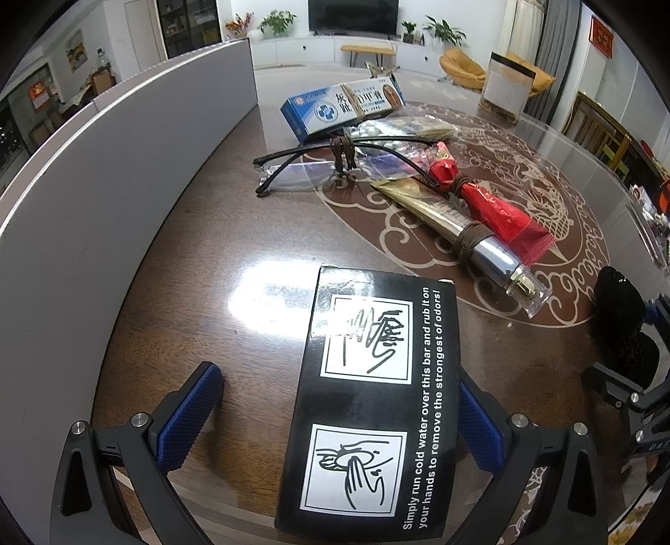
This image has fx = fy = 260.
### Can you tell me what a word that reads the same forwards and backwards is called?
A palindrome.

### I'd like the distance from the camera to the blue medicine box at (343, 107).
approximately 19.3 centimeters

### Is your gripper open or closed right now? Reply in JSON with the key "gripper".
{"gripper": "open"}

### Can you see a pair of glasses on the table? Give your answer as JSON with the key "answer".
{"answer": "yes"}

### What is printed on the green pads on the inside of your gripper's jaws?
The pads are blue, with no visible print.

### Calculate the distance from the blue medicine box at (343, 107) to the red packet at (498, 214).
approximately 16.4 centimeters

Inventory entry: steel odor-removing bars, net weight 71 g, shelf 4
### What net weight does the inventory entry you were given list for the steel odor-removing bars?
The entry lists a net weight of 71 g.

